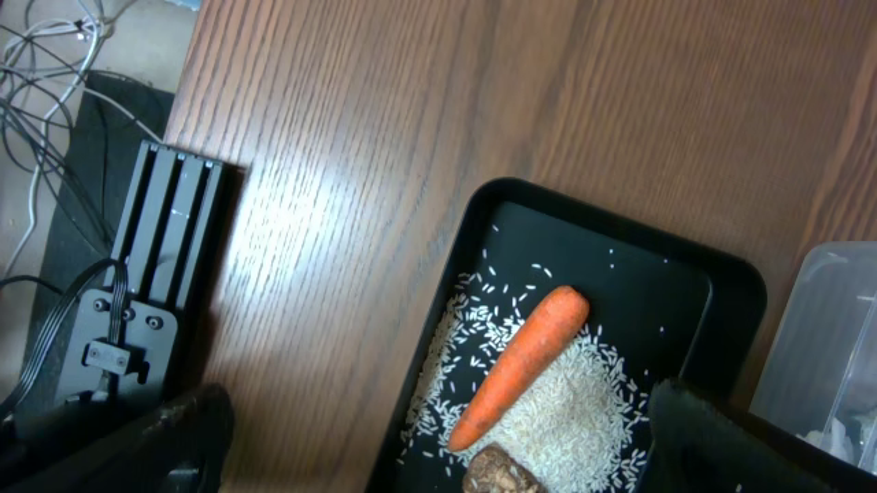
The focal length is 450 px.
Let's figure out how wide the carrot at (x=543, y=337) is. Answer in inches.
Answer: 1.1in
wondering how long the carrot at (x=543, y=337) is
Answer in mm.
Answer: 137mm
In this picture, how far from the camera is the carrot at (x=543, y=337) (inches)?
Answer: 11.0in
